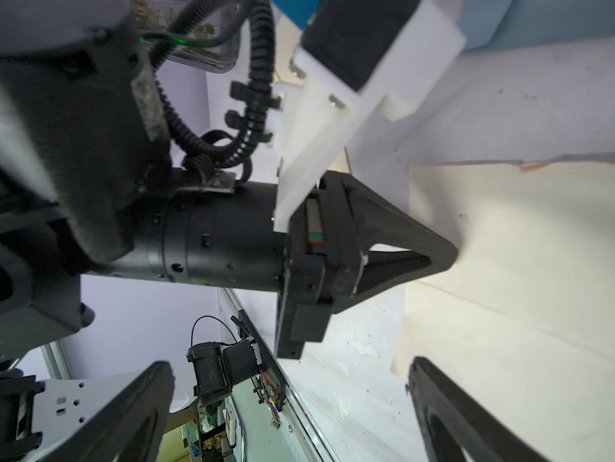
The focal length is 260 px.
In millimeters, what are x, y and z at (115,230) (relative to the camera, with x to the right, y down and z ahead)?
(-75, 0, 94)

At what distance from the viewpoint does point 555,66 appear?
117 millimetres

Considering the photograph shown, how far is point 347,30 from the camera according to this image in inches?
3.18

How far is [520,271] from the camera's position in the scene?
140 mm

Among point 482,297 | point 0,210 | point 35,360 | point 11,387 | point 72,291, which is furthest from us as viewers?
point 35,360

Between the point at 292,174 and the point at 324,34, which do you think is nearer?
the point at 324,34

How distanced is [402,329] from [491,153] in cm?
12.9

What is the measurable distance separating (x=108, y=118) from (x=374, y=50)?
8.4 cm

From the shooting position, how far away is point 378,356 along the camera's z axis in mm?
235

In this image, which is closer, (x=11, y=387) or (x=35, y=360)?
(x=11, y=387)

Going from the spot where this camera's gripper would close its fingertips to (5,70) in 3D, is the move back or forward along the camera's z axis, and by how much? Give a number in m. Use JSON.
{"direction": "back", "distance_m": 0.045}

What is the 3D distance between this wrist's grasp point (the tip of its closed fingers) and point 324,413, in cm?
28.8

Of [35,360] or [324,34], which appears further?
[35,360]

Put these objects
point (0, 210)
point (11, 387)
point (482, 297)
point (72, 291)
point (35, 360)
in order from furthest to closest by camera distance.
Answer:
point (35, 360), point (11, 387), point (482, 297), point (72, 291), point (0, 210)

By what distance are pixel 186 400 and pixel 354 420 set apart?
0.265 metres

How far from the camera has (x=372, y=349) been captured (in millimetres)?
240

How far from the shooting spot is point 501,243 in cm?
14.4

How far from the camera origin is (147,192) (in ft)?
0.324

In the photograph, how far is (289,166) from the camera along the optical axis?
0.383ft

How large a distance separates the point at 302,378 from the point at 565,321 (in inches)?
12.28

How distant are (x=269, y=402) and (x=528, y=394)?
440 millimetres

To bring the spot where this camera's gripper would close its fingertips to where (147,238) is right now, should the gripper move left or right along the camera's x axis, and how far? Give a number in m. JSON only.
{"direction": "left", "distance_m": 0.067}

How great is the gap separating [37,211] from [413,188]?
7.59 inches

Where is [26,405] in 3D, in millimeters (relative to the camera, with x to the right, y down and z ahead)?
(-289, 167, 245)

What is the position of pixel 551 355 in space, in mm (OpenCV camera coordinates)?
(117, 56, 136)

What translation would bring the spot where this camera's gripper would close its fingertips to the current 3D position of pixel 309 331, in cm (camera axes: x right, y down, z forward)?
(0.8, -0.8, 1.9)

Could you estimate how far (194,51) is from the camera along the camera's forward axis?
35.3cm
